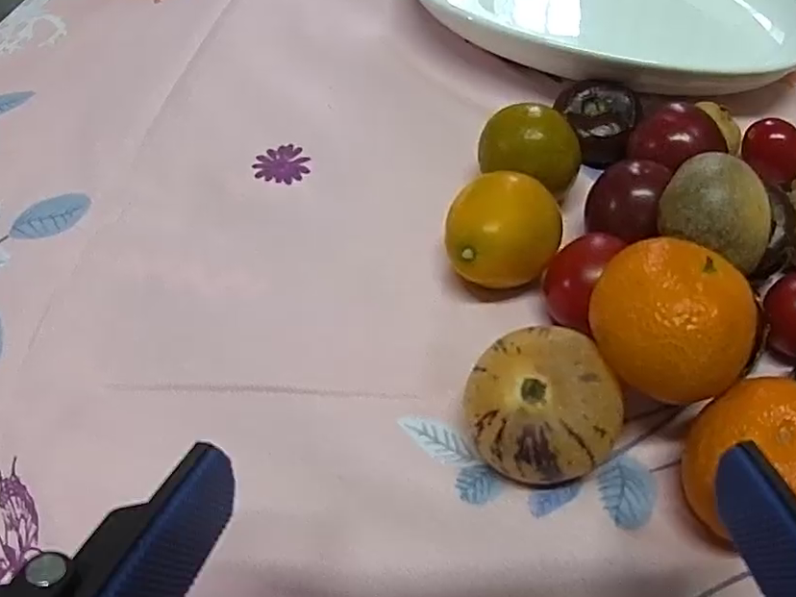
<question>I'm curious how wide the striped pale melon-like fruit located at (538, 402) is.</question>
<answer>4.1 centimeters</answer>
